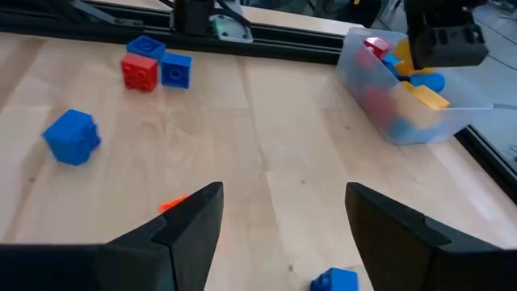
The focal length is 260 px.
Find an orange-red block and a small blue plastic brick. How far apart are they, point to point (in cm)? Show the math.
Orange-red block: at (139, 65), depth ~ 27.2 cm
Small blue plastic brick: at (70, 137), depth ~ 19.8 cm
Gap in the image plane ~ 7.9 cm
Depth gap = 27.2 - 19.8 = 7.4 cm
Distance = sqrt(gap in the image plane**2 + depth gap**2) = sqrt(7.9**2 + 7.4**2) = 10.8 cm
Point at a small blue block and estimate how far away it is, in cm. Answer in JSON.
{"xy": [433, 80], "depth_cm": 34.4}
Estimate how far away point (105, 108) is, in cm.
26.5
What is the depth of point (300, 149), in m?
0.289
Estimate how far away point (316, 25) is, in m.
0.528
